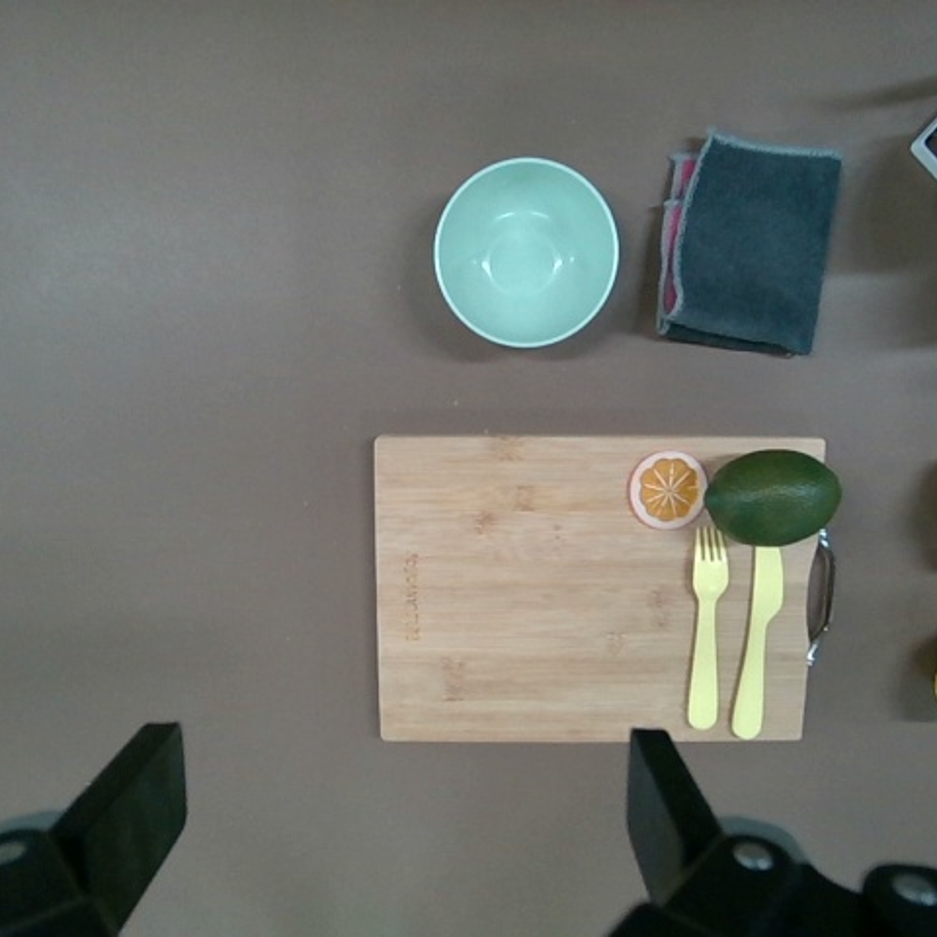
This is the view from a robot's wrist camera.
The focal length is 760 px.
Report the distance the cutting board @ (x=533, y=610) lies ahead of the fingertips along the gripper's heading. Reply in plain English.
Answer: In the gripper's forward direction, the gap from the tips to the cutting board measures 397 millimetres.
Where does the cutting board sit, left or right, with respect to the gripper? Reply in plain English.
Answer: For alignment with the cutting board, the direction of travel is right.
